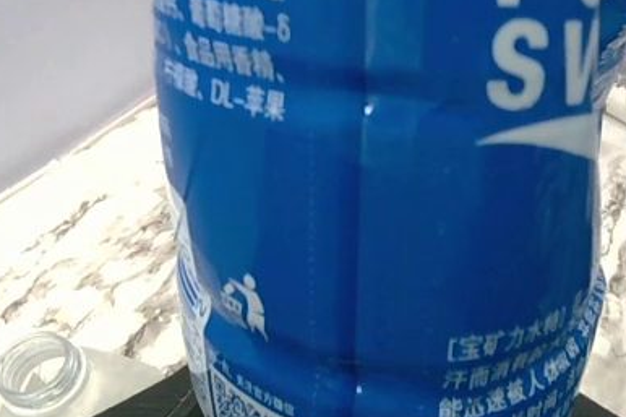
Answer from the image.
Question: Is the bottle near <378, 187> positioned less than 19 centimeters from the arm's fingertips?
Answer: yes

